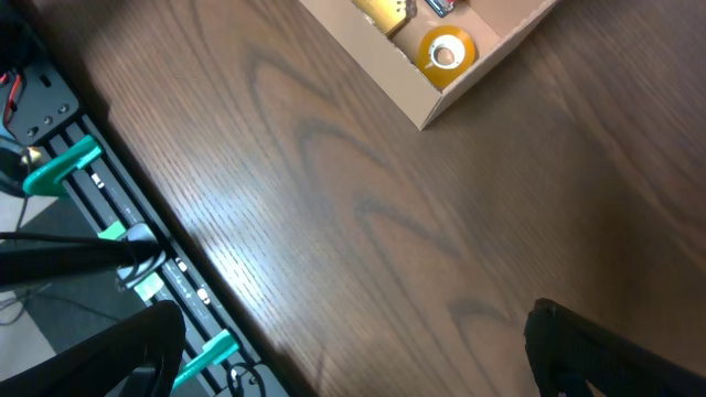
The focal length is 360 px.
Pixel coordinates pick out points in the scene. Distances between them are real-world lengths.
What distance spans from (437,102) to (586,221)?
21.2 cm

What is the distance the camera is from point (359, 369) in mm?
348

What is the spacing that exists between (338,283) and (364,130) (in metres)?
0.157

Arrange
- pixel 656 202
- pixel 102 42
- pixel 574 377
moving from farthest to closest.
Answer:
pixel 102 42, pixel 656 202, pixel 574 377

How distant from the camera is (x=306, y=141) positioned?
36.8 cm

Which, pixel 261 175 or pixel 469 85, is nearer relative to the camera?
pixel 469 85

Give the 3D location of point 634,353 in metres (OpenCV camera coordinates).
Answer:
(0.052, 0.029, 0.065)

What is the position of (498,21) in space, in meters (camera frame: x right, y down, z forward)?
(0.154, -0.182, 0.369)

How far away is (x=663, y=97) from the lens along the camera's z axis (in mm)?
363

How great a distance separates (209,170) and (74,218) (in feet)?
0.475

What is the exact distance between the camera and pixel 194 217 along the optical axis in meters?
0.364

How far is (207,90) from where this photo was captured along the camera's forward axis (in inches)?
14.73

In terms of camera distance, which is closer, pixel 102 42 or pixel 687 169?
pixel 687 169

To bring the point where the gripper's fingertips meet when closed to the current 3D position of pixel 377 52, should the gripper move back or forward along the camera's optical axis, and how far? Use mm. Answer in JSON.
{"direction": "forward", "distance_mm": 199}

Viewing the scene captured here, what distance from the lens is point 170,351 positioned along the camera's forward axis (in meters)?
0.090

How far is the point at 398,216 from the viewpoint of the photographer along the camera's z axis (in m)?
0.359

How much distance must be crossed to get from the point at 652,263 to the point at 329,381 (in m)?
0.339

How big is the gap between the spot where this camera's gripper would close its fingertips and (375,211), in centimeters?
26.8

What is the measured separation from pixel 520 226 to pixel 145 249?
0.364m

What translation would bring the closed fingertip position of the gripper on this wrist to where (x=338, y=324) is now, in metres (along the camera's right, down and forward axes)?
(-0.011, 0.091, 0.257)

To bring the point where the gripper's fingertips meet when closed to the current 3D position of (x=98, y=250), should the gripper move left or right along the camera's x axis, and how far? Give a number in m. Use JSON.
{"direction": "left", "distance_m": 0.198}

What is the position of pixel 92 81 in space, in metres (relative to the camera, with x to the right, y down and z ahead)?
(-0.275, -0.124, 0.378)

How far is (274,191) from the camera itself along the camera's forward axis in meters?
0.364

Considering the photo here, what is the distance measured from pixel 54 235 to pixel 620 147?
0.580 meters

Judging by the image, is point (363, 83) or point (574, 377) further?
point (363, 83)

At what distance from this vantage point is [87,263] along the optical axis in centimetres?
26.3

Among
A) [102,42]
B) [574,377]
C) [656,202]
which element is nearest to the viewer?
[574,377]
